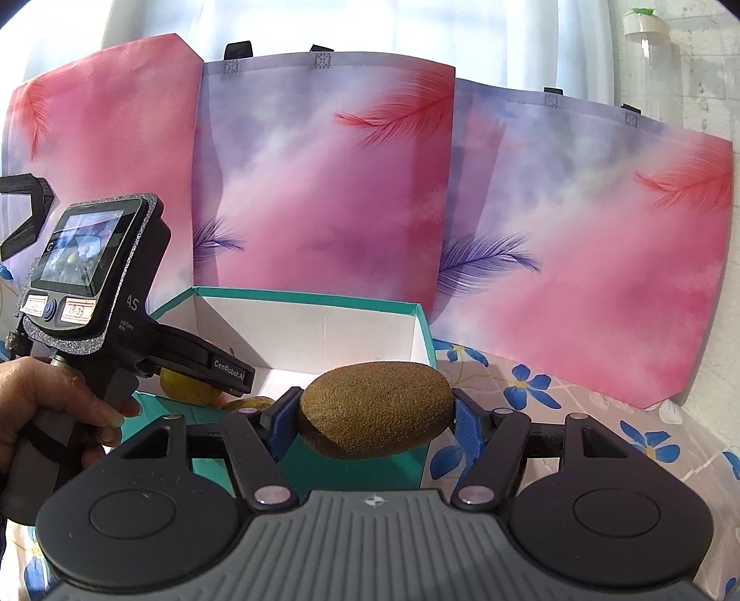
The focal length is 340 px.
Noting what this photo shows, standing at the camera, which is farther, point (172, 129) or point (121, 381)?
point (172, 129)

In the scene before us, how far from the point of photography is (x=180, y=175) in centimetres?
36.7

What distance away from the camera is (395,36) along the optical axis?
1.240ft

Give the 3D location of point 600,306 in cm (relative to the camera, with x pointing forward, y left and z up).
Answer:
(39.7, -30.9, 0.7)

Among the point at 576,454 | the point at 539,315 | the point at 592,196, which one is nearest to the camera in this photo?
the point at 576,454

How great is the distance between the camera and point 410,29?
14.86 inches

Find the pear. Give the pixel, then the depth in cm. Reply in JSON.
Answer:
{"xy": [188, 391], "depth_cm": 23.3}

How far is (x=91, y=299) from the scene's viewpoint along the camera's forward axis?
11.4 cm

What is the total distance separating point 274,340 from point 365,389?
12.43 inches

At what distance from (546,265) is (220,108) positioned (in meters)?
0.483

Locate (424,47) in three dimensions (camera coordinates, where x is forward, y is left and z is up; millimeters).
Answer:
(392, -74, 387)

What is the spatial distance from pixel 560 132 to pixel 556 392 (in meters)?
0.360

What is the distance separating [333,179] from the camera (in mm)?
396

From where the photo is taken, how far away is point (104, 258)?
12.2 centimetres

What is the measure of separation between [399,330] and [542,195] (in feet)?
0.909

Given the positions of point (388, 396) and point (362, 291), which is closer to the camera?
point (388, 396)

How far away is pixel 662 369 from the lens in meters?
0.341

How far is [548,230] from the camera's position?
426mm
